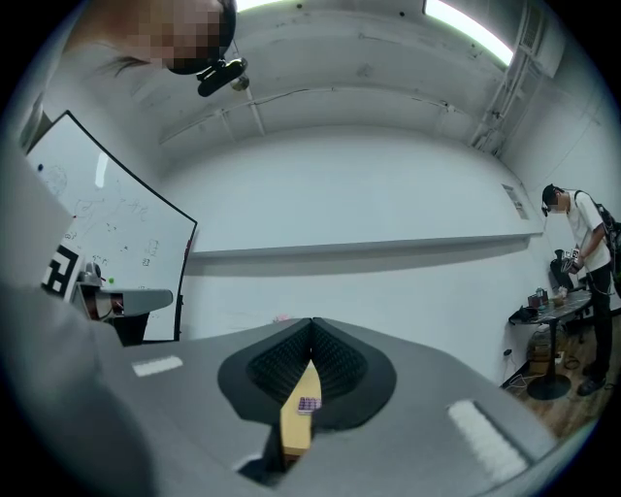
Q1. distance camera the spot at x=192, y=297
I need it in centimetres.
A1. 94.7 centimeters

Q2. which one is more distant the spot at x=256, y=127 or the spot at x=323, y=312
A2. the spot at x=256, y=127

Q3. What's the distance to the spot at x=350, y=191 from the camera position (centimetres)?
A3. 101.4 centimeters

Q4. quick check: the spot at x=234, y=189 or the spot at x=247, y=324 closer to cam?
A4. the spot at x=247, y=324

